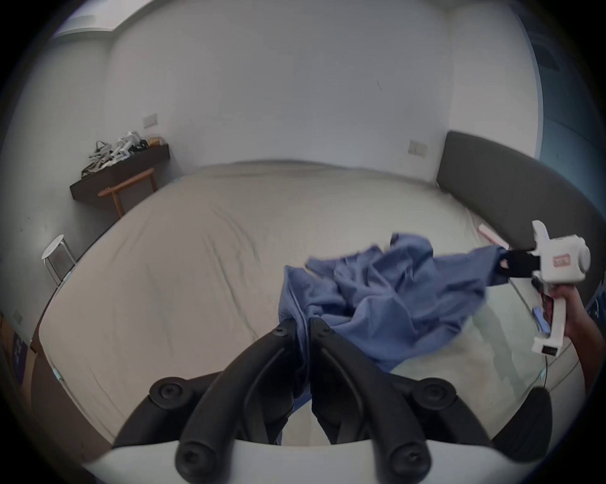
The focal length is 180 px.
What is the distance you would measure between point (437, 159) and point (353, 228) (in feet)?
4.362

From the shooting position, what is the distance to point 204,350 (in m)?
0.225

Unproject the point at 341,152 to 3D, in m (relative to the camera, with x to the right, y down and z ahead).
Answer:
(0.278, -0.653, 1.173)

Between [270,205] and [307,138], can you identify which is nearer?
[270,205]

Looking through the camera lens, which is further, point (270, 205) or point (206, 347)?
point (270, 205)

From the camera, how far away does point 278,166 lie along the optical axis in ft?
3.555

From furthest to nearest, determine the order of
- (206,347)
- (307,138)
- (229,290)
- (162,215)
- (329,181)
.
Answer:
1. (307,138)
2. (329,181)
3. (162,215)
4. (229,290)
5. (206,347)

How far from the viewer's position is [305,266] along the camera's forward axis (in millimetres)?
394

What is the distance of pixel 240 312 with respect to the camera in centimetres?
29.2

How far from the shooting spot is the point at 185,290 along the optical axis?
31.2 cm

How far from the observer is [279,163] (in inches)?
44.78

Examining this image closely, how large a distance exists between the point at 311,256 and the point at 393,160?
1.217 meters

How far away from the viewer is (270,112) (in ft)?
3.267

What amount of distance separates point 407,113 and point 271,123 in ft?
3.294

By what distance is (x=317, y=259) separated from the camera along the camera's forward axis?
41.1 cm

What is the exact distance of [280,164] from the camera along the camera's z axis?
3.690ft

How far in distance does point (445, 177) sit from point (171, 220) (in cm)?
176.7

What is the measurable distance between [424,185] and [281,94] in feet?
3.998

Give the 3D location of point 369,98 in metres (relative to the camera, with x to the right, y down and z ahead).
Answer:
(0.455, -1.002, 0.918)

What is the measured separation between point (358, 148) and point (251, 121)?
2.583ft

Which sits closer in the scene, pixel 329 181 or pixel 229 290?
pixel 229 290

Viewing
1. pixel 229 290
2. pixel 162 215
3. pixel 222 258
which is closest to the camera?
pixel 229 290

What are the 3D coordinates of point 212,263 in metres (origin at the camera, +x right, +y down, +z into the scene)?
(-0.212, 0.048, 0.384)
